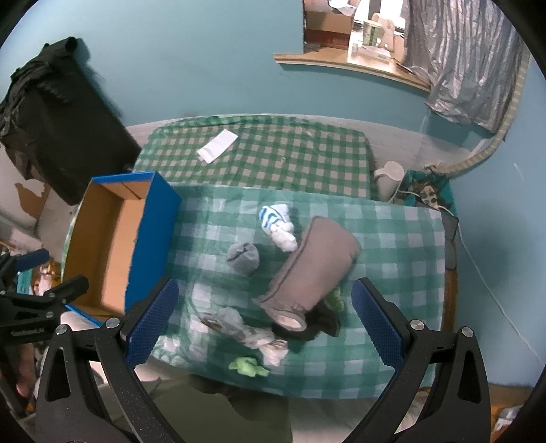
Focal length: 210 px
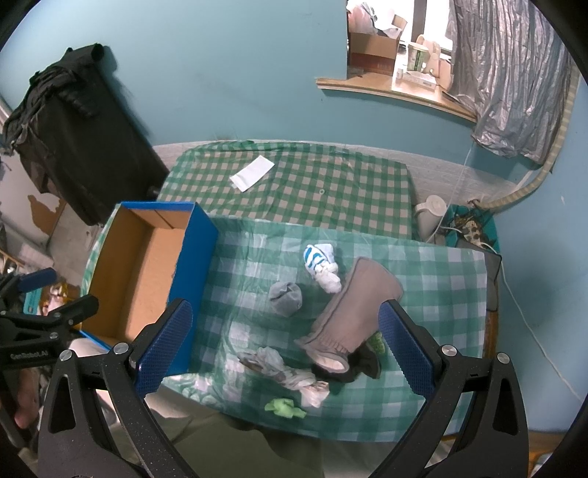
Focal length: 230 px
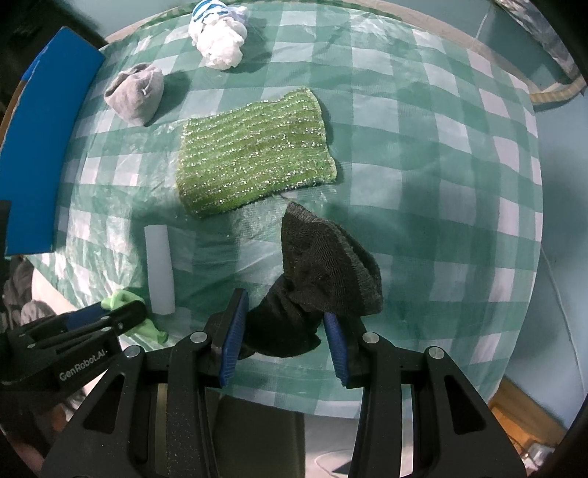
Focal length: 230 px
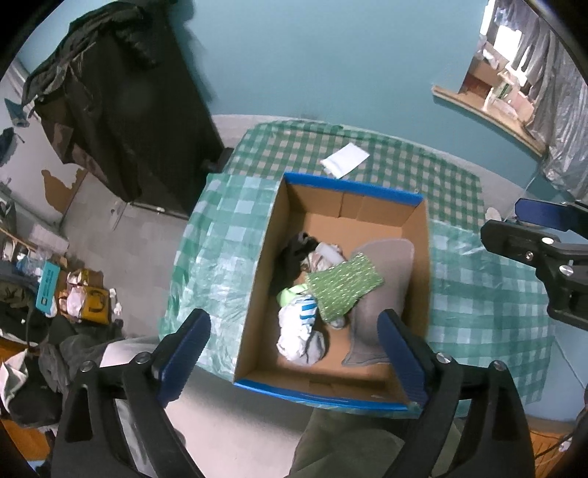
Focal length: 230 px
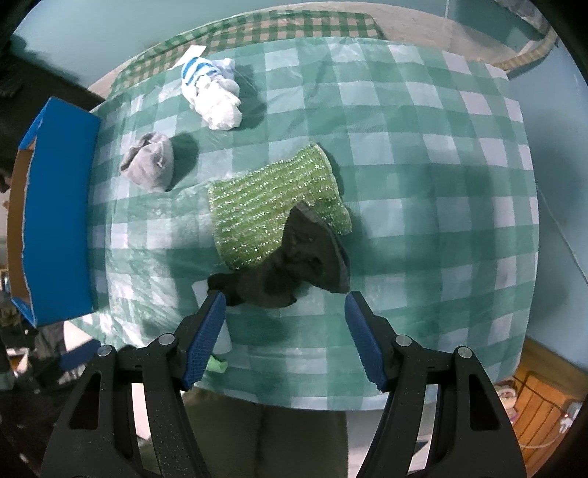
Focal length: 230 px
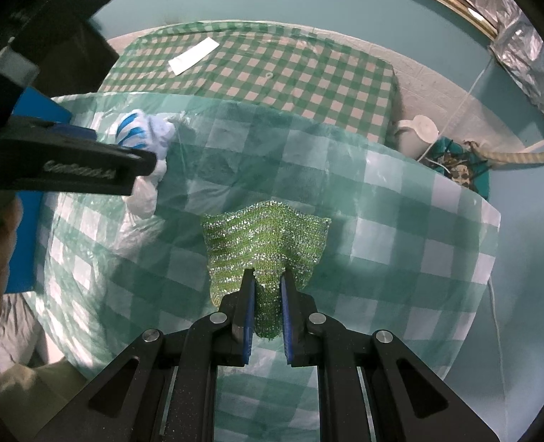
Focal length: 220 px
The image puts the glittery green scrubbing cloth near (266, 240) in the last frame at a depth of 11.9 centimeters.
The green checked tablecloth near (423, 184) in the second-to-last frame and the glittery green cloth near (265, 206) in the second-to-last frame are 13.3 centimeters apart.
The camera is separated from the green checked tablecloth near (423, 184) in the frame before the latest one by 16.0 centimeters.
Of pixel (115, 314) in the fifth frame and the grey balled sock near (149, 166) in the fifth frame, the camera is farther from pixel (115, 314) in the fifth frame.
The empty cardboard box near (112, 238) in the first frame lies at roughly 43.0 centimeters from the camera.
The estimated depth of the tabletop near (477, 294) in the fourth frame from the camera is 33.7 centimeters.
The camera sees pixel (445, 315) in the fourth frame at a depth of 33.4 centimeters.
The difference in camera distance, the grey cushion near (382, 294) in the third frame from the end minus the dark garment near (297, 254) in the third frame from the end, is -6.5 centimeters.
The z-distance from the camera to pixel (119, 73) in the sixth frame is 62.3 centimeters.
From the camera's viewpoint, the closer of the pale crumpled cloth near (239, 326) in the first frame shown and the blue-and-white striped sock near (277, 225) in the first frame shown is the pale crumpled cloth.
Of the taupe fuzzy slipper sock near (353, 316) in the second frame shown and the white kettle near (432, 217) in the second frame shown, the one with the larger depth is the white kettle.
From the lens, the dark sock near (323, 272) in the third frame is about 8.3 centimeters away.
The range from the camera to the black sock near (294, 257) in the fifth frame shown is 14.8 centimeters.
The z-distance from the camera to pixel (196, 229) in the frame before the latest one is 19.8 centimeters.
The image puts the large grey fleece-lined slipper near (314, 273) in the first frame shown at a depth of 29.8 centimeters.
